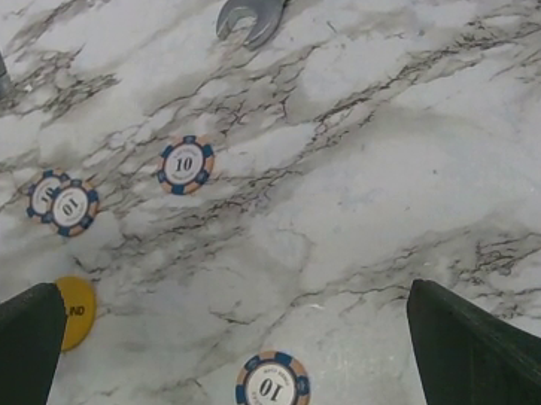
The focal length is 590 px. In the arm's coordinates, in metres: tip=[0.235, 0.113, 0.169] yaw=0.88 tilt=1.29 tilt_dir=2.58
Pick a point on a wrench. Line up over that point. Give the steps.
Wrench: pixel (260, 2)
Going straight down, the gripper lands at: (384, 375)
Error right in the image: about -0.056 m
Error up in the image: about 0.242 m
Image right, in the arm's axes = (cos(yaw), sin(yaw)) = (cos(0.88), sin(0.88)) = (0.637, 0.771)
Image up, in the arm's axes = (-sin(yaw), cos(yaw)) = (-0.771, 0.637)
Move = error right * image right + error up * image up = -0.056 * (0.637, 0.771) + 0.242 * (-0.771, 0.637) = (-0.222, 0.111) m
Target = tip + move = (0.235, 0.113) + (-0.222, 0.111) = (0.013, 0.224) m
Length of the move = sqrt((-0.222)^2 + 0.111^2) = 0.248 m
Lined up before moving (within 0.02 m)? 0.248 >= 0.02, so no
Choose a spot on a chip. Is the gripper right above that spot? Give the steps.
Chip: pixel (273, 387)
Going straight down, the gripper lands at: (384, 375)
Error right in the image: about -0.058 m
Error up in the image: about -0.002 m
Image right, in the arm's axes = (cos(yaw), sin(yaw)) = (cos(0.88), sin(0.88)) = (0.637, 0.771)
Image up, in the arm's axes = (-sin(yaw), cos(yaw)) = (-0.771, 0.637)
Move = error right * image right + error up * image up = -0.058 * (0.637, 0.771) + (-0.002) * (-0.771, 0.637) = (-0.035, -0.046) m
Target = tip + move = (0.235, 0.113) + (-0.035, -0.046) = (0.200, 0.067) m
Length of the move = sqrt((-0.035)^2 + (-0.046)^2) = 0.058 m
Lined up (within 0.02 m)? 0.058 >= 0.02, so no
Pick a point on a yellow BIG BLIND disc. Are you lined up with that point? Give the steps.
Yellow BIG BLIND disc: pixel (78, 291)
Going straight down, the gripper lands at: (384, 375)
Error right in the image: about -0.190 m
Error up in the image: about 0.065 m
Image right, in the arm's axes = (cos(yaw), sin(yaw)) = (cos(0.88), sin(0.88)) = (0.637, 0.771)
Image up, in the arm's axes = (-sin(yaw), cos(yaw)) = (-0.771, 0.637)
Move = error right * image right + error up * image up = -0.190 * (0.637, 0.771) + 0.065 * (-0.771, 0.637) = (-0.171, -0.105) m
Target = tip + move = (0.235, 0.113) + (-0.171, -0.105) = (0.064, 0.008) m
Length of the move = sqrt((-0.171)^2 + (-0.105)^2) = 0.201 m
Lined up (within 0.02 m)? 0.201 >= 0.02, so no
